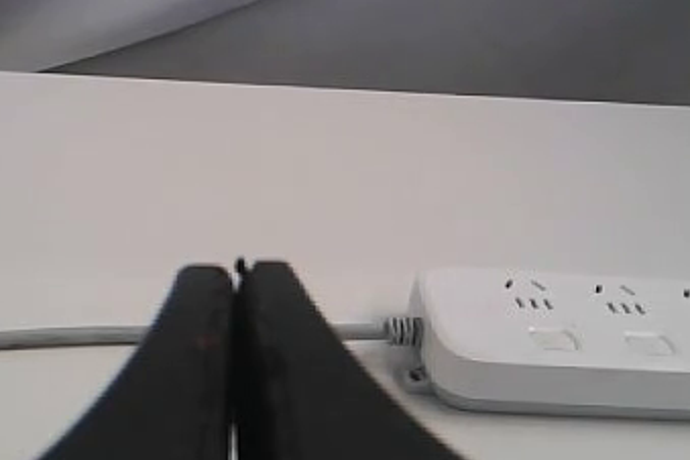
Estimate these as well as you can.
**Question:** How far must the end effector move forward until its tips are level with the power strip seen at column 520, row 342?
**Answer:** 25.5 cm

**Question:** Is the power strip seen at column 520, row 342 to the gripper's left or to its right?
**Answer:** right

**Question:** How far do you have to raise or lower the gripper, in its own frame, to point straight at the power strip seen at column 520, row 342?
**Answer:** 16.5 cm down

